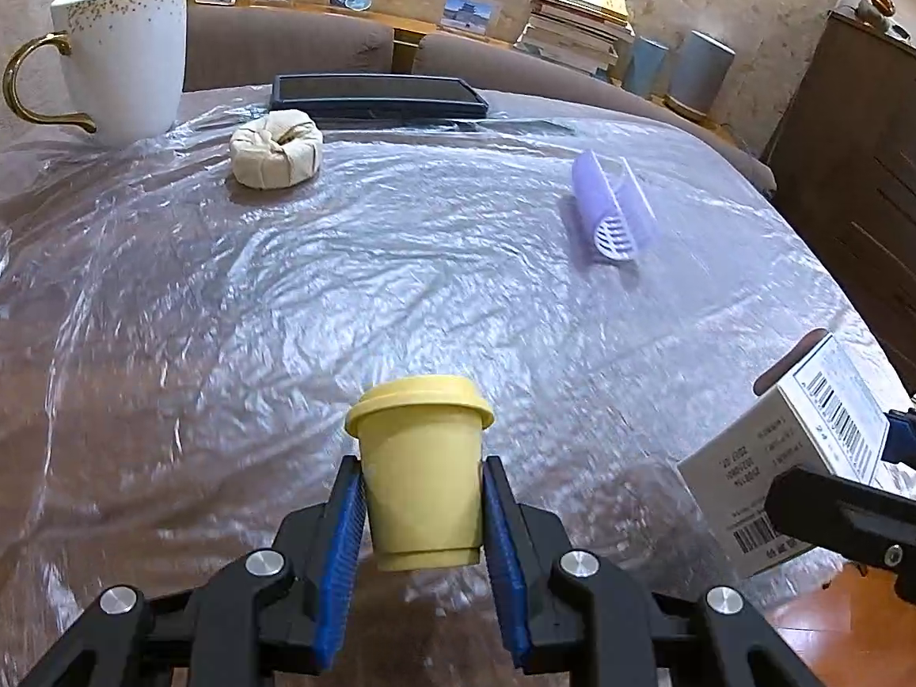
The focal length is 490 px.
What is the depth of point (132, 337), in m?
0.17
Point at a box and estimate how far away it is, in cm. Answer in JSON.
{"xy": [800, 436], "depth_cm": 9.5}
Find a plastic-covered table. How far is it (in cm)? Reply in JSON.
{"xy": [147, 333], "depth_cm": 17.6}
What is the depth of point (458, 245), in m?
0.24
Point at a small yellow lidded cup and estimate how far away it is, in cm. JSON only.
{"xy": [420, 499], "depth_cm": 9.7}
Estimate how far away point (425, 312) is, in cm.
20.7
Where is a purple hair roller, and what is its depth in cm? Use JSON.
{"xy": [610, 214], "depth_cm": 24.0}
